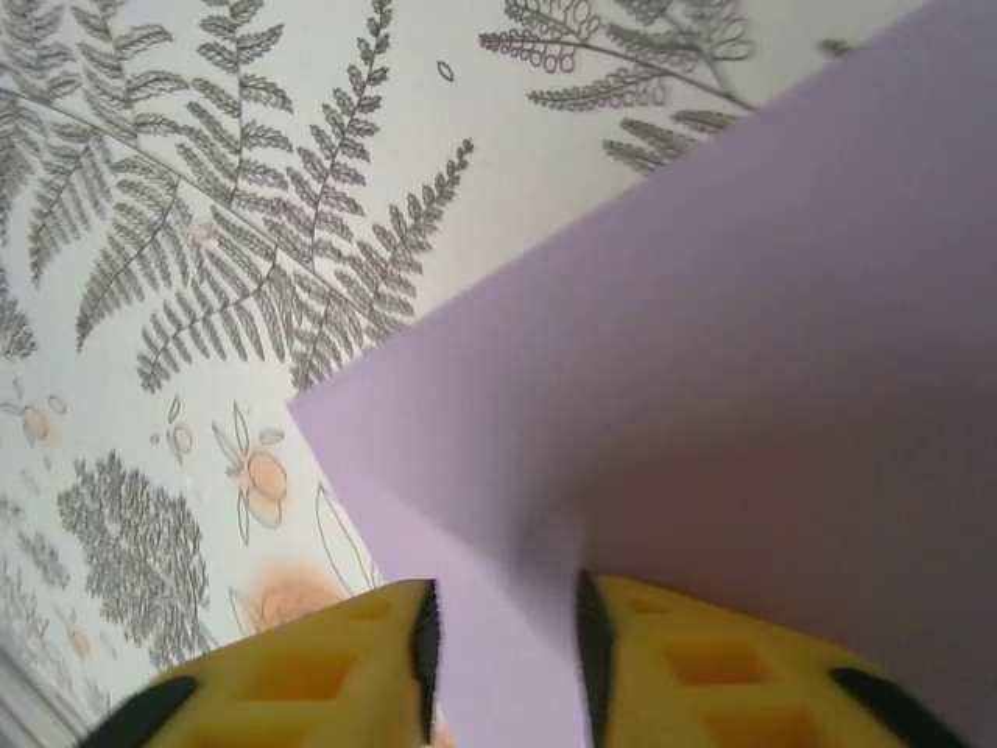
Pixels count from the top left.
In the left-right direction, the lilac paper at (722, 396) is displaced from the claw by 2.8 centimeters right.
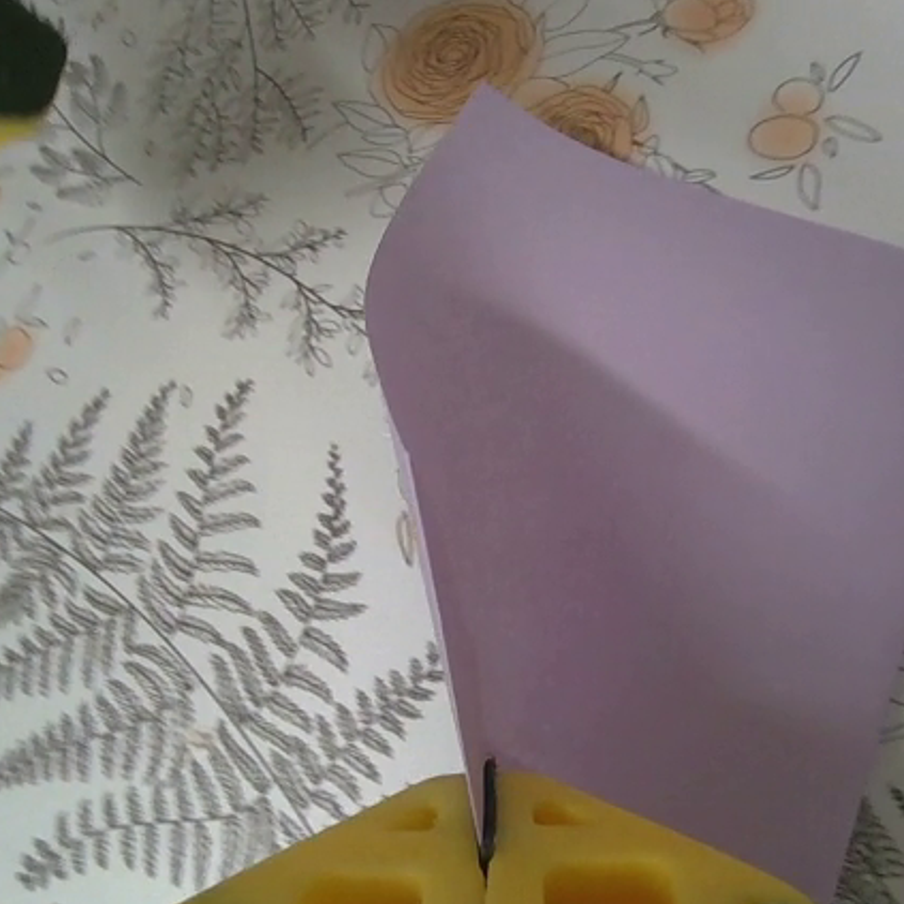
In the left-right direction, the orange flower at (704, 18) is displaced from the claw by 4.9 centimeters right.
